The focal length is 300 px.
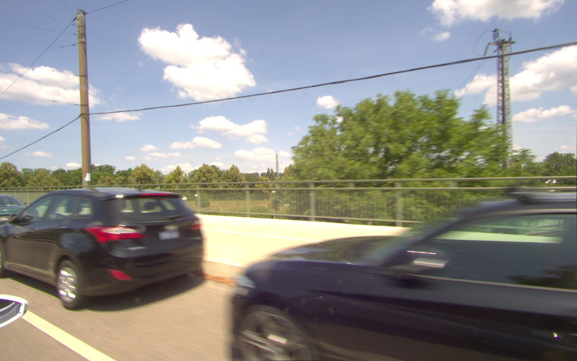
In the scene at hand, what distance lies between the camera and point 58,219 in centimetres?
422

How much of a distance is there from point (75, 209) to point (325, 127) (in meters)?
11.7

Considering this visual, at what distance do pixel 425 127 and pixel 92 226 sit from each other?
411 inches

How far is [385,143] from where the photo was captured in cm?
1177

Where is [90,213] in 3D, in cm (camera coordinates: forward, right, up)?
(378, -255, -34)

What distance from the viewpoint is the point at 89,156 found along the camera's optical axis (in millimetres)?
18057

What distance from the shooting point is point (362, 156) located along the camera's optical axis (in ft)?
33.1

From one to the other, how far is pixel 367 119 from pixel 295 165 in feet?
11.3

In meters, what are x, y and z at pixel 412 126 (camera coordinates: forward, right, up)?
(12.40, 5.18, 2.42)

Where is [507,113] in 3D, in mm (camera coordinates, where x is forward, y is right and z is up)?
(19927, 14761, 4689)

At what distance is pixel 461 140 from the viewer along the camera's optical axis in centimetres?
1029

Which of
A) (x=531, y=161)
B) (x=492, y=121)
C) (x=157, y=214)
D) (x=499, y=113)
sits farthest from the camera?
(x=499, y=113)

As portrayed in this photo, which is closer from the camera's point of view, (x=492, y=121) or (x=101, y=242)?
(x=101, y=242)

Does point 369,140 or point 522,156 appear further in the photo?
point 522,156

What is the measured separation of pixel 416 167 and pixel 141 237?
834cm

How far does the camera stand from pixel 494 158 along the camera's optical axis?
455 inches

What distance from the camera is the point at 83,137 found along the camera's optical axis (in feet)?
58.6

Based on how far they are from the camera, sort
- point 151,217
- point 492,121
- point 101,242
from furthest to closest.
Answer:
1. point 492,121
2. point 151,217
3. point 101,242

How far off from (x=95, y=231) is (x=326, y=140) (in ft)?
30.7

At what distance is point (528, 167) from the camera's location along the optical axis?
1248 centimetres

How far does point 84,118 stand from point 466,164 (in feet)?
68.3

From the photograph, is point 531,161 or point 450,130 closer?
point 450,130

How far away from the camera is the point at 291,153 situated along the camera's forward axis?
34.8ft
